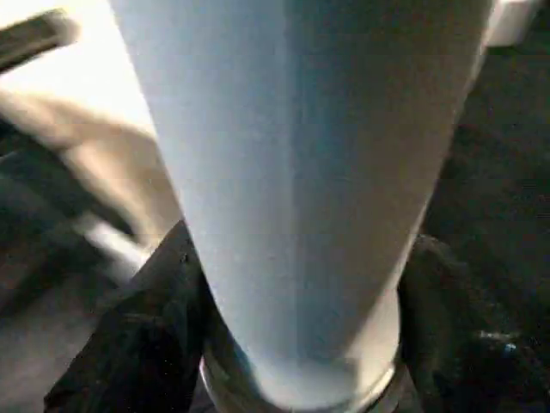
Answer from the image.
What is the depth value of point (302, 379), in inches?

It's roughly 3.0 in from the lens.

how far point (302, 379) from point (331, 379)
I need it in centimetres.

Just about 0.7 cm.

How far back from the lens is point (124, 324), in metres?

Its depth is about 0.060 m.

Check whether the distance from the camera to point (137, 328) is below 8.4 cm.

Yep

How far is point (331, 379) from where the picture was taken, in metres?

Estimated at 0.076 m.

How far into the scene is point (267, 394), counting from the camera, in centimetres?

Approximately 8.0 cm.

